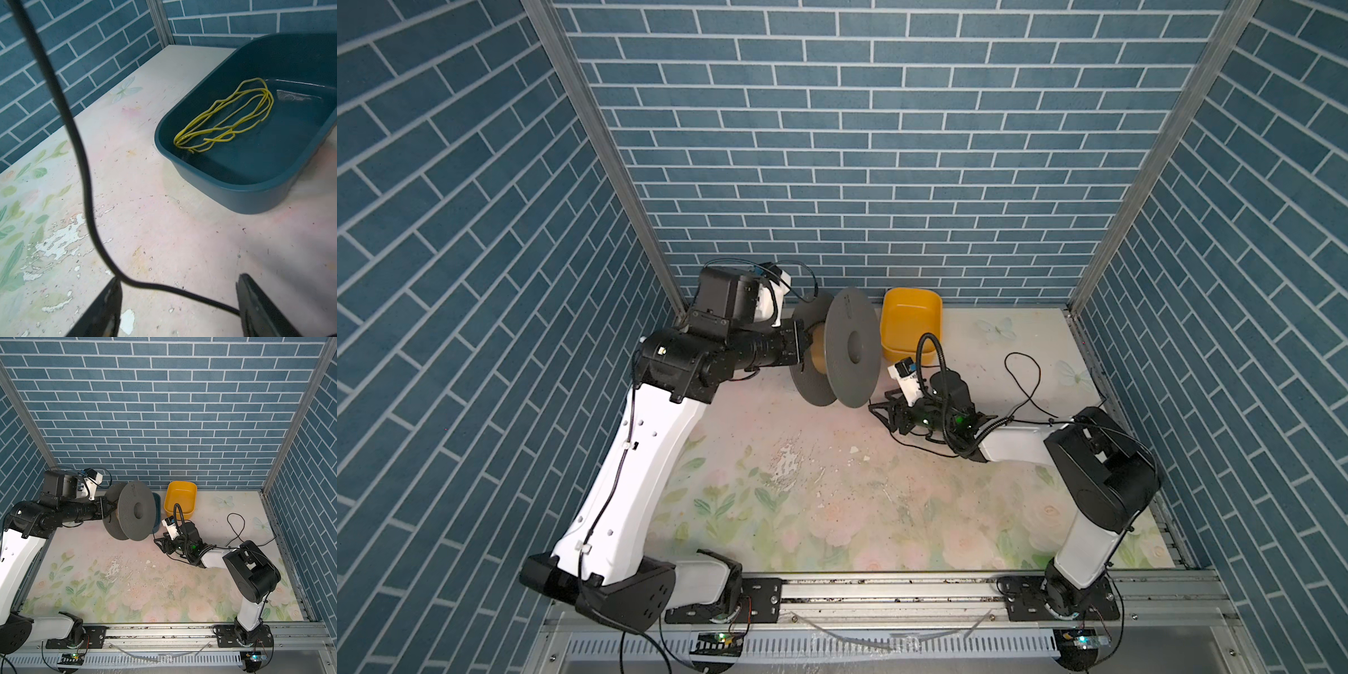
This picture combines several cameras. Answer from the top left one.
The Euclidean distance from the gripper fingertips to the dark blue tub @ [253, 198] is ten centimetres.
